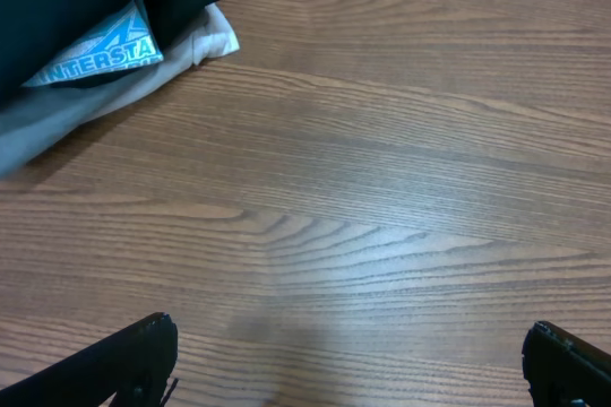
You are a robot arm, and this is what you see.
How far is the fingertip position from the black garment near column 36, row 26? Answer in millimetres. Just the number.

305

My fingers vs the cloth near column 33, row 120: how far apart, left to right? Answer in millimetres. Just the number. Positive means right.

-267

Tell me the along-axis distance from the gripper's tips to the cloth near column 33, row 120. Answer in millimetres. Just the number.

232

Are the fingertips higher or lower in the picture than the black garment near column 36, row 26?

lower

